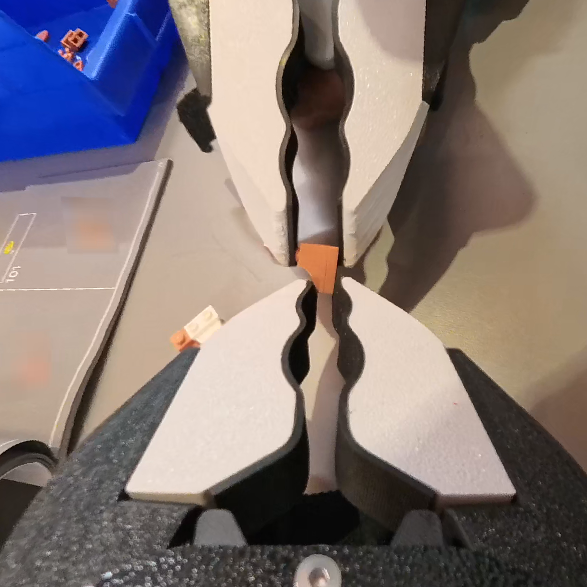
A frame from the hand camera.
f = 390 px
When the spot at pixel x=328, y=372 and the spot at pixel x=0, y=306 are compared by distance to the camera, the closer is the spot at pixel x=328, y=372.
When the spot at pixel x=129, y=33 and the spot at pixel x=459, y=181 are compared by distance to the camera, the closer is the spot at pixel x=459, y=181.
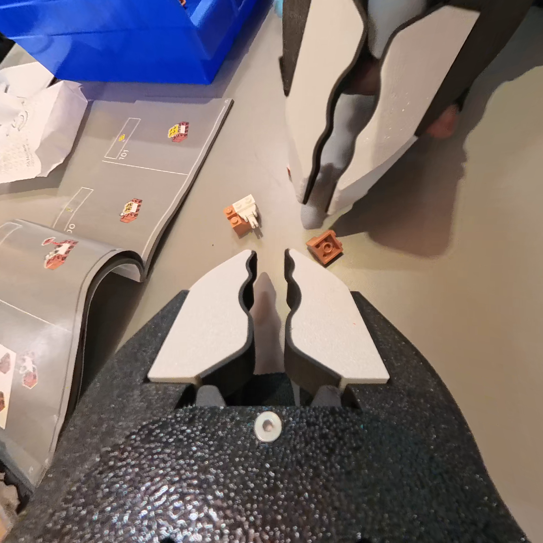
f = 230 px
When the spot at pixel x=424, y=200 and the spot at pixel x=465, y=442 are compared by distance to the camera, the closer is the spot at pixel x=465, y=442.
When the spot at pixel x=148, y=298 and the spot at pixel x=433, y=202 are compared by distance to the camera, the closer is the spot at pixel x=433, y=202.
